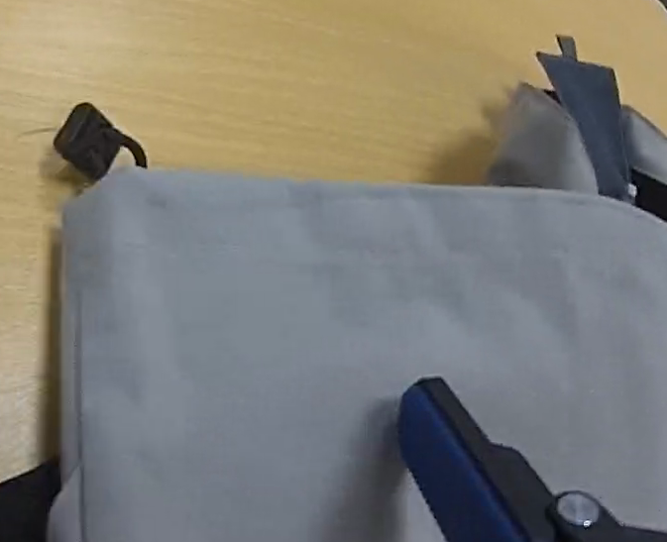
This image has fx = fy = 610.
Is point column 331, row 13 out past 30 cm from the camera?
no
